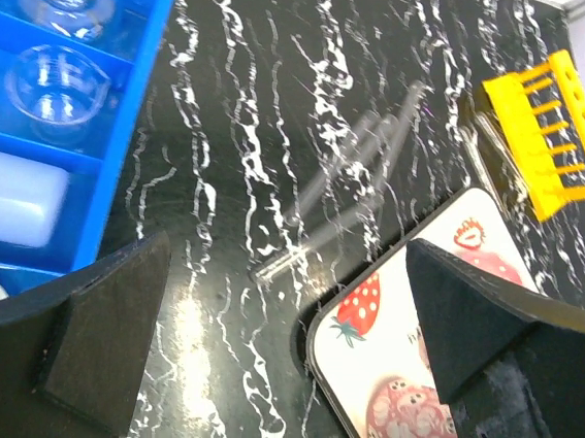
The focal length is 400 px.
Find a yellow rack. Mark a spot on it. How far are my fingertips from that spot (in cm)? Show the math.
Where the fingertips would meet: pixel (289, 246), depth ≈ 14.9 cm
Yellow rack: pixel (510, 92), depth ≈ 62.8 cm
Forward = object depth - fingertip depth = 62.8 - 14.9 = 47.9 cm
Right of the fingertips ≈ 34.1 cm
Down from the fingertips ≈ -18.0 cm
Distance = sqrt(forward^2 + right^2 + down^2) = sqrt(47.9^2 + 34.1^2 + (-18.0)^2) = 61.5 cm
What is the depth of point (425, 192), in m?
0.524
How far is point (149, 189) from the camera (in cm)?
36.1
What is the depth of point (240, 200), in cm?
40.0
